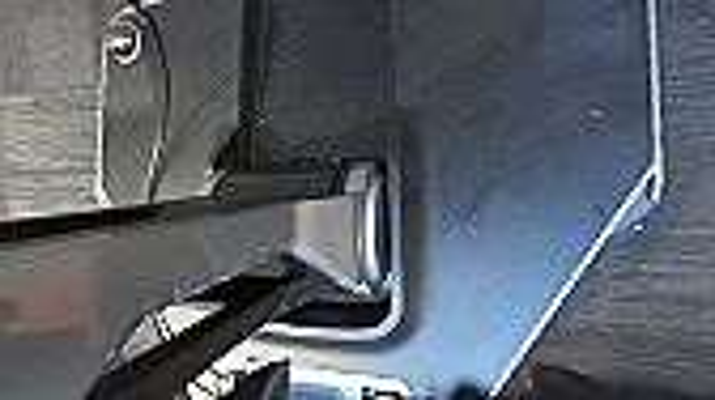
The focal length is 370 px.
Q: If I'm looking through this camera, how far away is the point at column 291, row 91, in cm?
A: about 46.1 centimetres
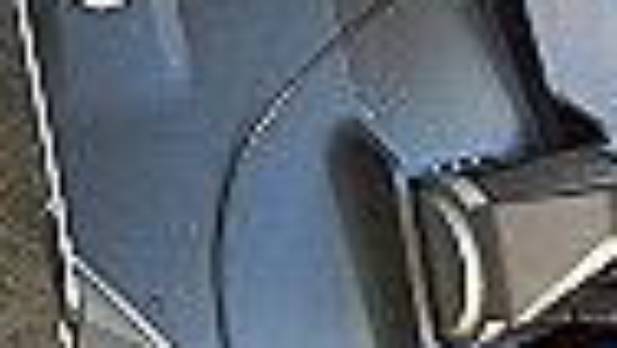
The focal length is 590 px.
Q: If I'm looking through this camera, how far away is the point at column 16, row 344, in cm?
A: about 61.7 centimetres
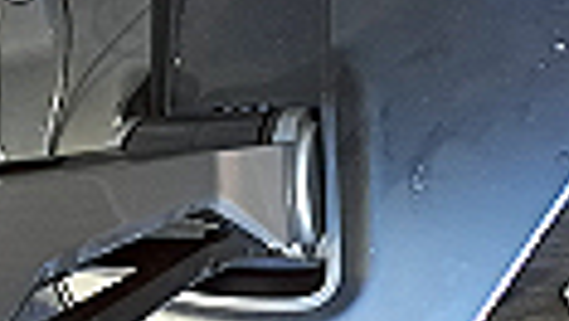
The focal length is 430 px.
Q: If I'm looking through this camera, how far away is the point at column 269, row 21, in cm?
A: about 44.1 centimetres
